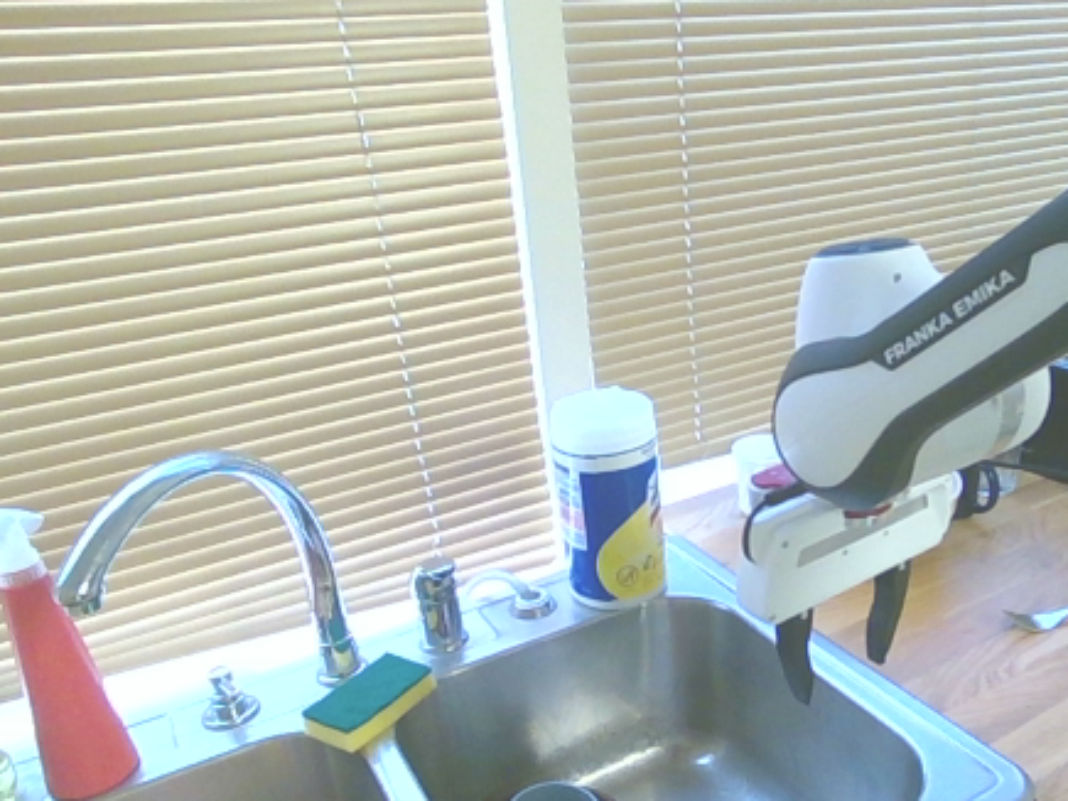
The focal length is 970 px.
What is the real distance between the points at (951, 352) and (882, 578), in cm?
34.0
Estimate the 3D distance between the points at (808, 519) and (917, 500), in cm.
11.6
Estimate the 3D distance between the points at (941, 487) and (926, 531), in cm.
3.9
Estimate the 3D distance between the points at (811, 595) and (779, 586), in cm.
3.7
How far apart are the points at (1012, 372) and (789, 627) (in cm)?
32.8
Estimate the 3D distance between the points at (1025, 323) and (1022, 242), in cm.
3.7
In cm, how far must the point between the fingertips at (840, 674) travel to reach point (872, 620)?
5.2
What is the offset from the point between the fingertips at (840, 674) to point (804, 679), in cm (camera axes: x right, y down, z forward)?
-3.7, -0.6, -4.4
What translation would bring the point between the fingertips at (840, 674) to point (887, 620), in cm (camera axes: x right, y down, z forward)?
3.7, -4.5, -0.4
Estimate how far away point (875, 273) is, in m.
0.620
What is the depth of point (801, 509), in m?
0.690
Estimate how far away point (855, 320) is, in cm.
63.1
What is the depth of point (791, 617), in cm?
71.8
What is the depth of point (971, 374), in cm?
47.1
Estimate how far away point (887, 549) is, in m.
0.745
